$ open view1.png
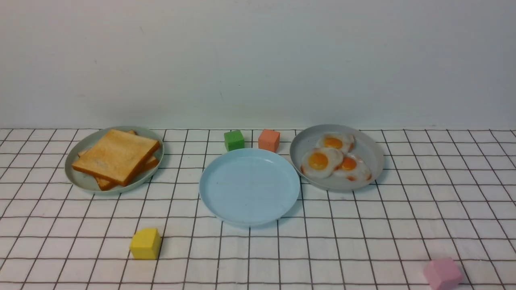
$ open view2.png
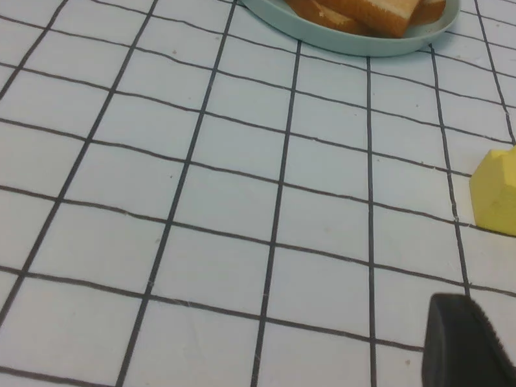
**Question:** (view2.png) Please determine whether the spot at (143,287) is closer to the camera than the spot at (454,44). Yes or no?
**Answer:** Yes

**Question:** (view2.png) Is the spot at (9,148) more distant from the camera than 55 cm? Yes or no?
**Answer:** No

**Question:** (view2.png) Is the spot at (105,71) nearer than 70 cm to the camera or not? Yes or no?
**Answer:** Yes

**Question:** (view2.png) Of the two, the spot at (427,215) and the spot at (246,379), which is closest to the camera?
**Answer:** The spot at (246,379)

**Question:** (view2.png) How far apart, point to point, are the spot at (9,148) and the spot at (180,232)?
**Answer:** ~8.7 cm

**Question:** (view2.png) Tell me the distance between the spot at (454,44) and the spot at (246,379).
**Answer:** ~31.3 cm

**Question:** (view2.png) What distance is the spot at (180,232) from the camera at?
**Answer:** ~25.5 cm

